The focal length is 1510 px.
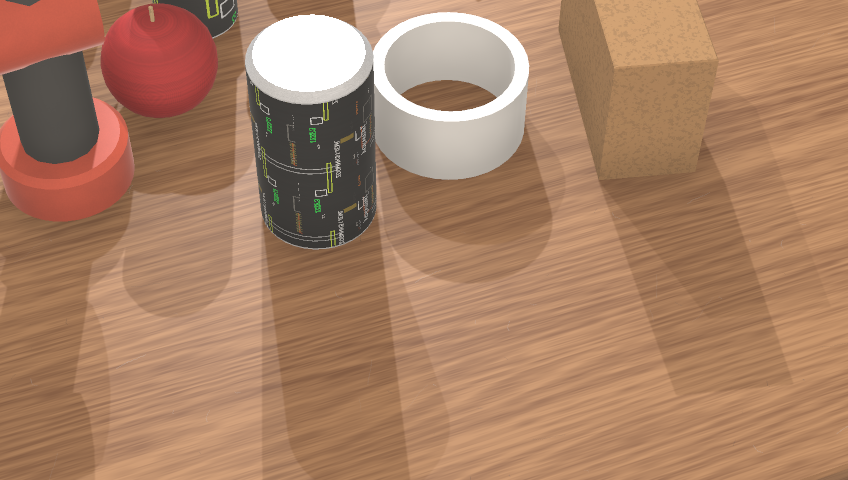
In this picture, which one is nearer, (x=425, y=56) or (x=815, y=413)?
(x=815, y=413)

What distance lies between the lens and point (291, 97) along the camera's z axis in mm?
758

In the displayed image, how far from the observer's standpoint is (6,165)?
84.4cm

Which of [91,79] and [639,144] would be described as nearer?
[639,144]

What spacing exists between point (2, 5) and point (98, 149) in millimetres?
120

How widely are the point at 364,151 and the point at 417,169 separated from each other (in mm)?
83

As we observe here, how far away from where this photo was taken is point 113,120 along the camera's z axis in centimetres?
86.5

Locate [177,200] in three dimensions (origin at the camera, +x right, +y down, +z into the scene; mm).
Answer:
(-142, -23, 873)

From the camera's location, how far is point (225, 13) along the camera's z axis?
951 mm

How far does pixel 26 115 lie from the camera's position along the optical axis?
81.6cm

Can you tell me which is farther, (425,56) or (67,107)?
(425,56)

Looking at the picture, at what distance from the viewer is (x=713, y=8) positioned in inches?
38.81

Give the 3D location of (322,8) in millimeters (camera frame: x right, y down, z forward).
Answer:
(-66, -150, 982)

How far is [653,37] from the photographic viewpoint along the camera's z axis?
83.3cm

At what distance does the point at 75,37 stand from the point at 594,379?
12.67 inches

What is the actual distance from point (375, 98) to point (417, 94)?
0.06 meters

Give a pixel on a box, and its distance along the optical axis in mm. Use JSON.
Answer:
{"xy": [640, 82], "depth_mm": 828}

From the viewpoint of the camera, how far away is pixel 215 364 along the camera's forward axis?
2.619ft
